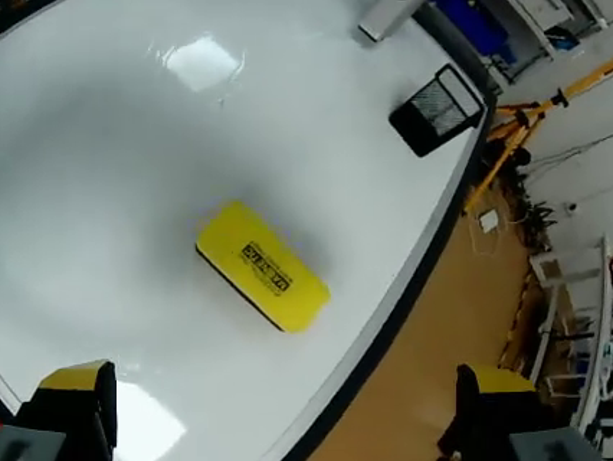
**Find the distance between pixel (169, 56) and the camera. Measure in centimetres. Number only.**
26.5

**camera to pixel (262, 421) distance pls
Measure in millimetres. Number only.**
218

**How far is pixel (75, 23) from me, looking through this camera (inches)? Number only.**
8.7

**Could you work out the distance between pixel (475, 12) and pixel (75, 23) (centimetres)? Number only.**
186.0

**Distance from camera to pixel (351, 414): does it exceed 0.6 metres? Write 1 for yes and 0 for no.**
1

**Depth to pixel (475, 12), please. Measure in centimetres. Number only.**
118.6

